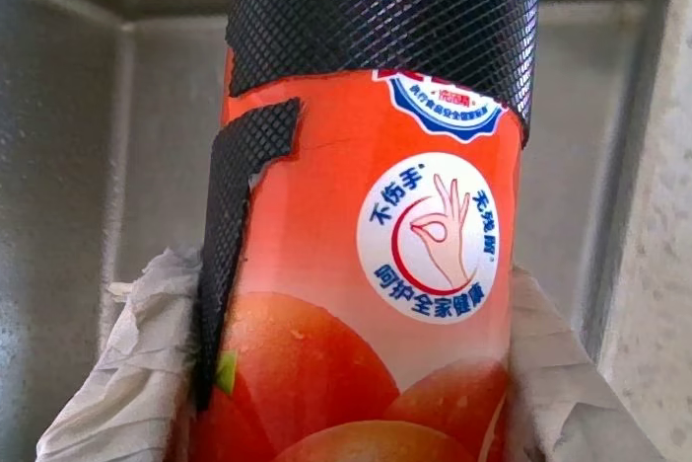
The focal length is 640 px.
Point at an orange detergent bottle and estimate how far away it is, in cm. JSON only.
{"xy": [343, 459], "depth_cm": 9.7}
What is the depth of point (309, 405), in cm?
9.8
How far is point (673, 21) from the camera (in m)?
0.163
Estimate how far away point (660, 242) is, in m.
0.165
